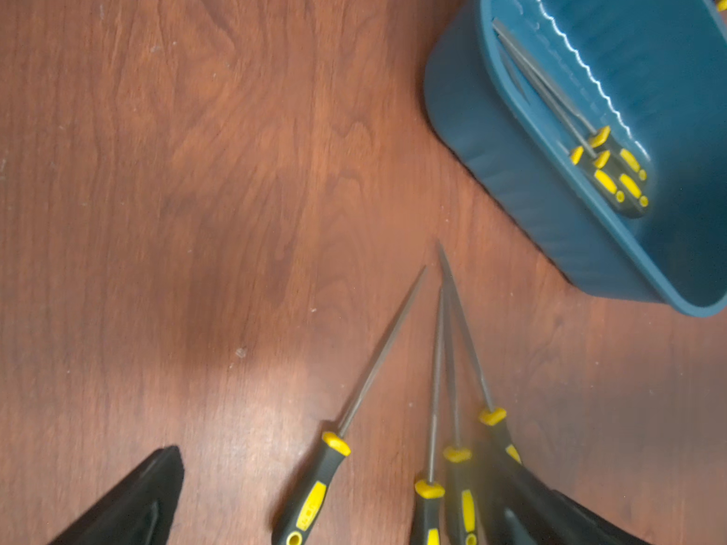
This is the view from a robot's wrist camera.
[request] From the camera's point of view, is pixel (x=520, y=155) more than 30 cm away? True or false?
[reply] False.
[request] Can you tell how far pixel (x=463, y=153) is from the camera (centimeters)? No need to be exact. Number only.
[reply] 21
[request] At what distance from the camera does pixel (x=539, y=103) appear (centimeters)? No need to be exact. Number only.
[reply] 25
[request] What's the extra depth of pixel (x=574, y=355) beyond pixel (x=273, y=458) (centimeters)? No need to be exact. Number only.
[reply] 10
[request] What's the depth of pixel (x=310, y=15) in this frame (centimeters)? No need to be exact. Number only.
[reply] 18
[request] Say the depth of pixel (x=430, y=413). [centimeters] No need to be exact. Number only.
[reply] 21
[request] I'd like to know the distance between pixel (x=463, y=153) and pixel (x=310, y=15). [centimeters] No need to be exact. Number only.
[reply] 12
